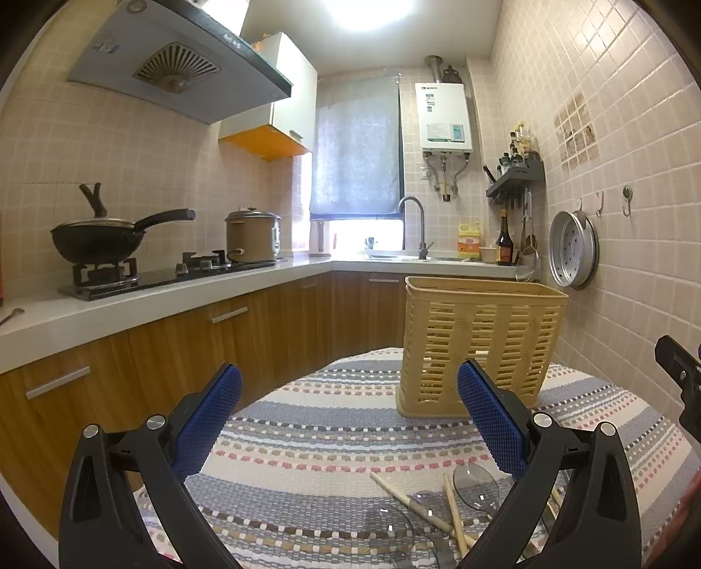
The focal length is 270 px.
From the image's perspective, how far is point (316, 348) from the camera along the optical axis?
1235 mm

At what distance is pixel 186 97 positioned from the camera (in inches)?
31.49

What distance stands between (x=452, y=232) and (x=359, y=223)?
25.90 inches

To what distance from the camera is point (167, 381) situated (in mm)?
447

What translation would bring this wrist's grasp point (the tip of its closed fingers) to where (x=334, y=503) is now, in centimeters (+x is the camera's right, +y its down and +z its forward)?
(-1.2, 13.0, 2.9)

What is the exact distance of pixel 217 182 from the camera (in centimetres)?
124.9

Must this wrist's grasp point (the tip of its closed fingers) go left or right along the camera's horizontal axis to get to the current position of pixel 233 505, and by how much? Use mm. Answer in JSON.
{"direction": "left", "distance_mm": 90}

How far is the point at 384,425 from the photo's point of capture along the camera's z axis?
0.261 m

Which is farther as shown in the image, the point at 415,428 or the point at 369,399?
the point at 369,399

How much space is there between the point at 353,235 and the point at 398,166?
599 millimetres

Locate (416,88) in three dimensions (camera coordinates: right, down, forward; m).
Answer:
(0.458, -1.400, 1.447)

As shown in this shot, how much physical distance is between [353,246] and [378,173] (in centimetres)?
56.0

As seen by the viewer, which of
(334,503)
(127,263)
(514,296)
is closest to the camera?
(334,503)

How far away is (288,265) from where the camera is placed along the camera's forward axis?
1.009 metres

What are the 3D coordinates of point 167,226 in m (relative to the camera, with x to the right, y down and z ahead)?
(-0.820, -0.283, 0.981)

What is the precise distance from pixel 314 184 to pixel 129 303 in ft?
5.672

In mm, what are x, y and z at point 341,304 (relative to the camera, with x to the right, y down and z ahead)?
(-50, 77, 1368)

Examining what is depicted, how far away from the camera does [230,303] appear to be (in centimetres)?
65.6

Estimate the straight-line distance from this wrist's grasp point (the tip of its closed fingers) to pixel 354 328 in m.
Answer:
1.250

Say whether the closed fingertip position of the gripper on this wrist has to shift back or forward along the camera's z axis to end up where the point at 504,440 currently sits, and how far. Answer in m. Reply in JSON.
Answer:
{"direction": "back", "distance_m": 0.067}

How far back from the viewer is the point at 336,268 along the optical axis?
133.8cm

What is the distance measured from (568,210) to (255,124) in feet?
4.796

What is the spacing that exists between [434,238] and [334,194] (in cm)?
76.8

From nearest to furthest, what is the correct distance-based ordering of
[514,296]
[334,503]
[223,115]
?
[334,503]
[514,296]
[223,115]

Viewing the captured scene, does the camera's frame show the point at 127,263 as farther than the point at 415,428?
Yes

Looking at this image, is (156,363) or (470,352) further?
(156,363)

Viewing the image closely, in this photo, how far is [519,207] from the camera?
108.9 cm
